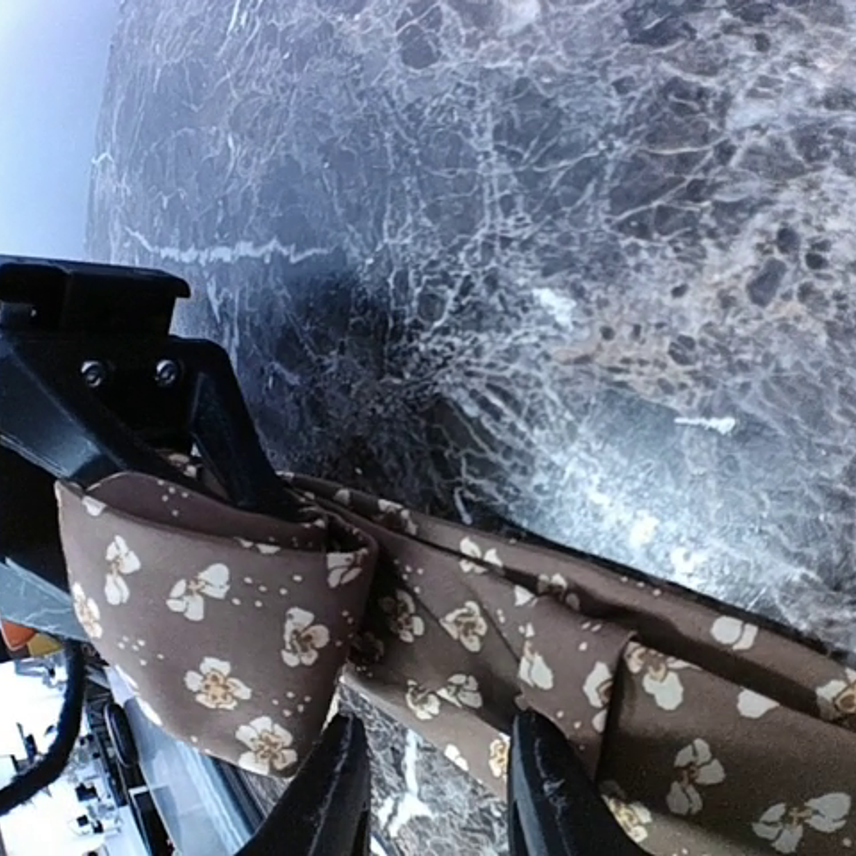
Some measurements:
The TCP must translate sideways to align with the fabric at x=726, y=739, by 3.4 cm to the right.
